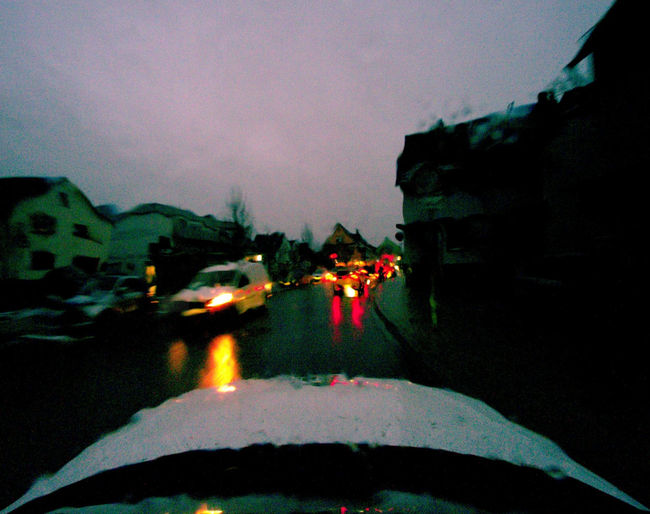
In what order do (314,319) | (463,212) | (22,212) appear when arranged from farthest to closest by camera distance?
(22,212) → (463,212) → (314,319)

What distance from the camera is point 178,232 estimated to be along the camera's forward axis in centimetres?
3759

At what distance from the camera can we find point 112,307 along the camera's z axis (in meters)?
8.10

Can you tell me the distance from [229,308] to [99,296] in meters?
3.57

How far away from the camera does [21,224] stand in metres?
20.5

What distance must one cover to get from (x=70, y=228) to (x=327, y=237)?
188 feet

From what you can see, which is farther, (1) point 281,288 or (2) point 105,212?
(2) point 105,212

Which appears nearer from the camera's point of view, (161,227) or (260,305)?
(260,305)

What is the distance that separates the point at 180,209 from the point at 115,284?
3376 cm

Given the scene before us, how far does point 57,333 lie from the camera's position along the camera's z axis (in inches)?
289

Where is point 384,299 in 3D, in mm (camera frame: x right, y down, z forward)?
(2619, 1903, 13079)

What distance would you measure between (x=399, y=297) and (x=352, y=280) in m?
4.70

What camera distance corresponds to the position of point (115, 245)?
3720 centimetres

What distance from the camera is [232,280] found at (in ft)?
29.7

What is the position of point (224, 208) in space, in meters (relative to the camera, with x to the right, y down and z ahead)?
(-6.66, -3.13, 19.09)

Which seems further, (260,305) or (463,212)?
(463,212)

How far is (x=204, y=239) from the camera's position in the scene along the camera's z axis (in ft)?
139

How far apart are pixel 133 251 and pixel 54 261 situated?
14.0 meters

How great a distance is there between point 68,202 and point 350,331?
29.5m

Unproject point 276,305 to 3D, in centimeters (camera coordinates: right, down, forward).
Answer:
(-206, 203, 1223)

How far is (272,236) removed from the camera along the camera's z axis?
74628 mm

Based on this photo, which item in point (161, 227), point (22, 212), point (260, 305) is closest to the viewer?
point (260, 305)

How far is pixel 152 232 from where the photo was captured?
35.7 metres
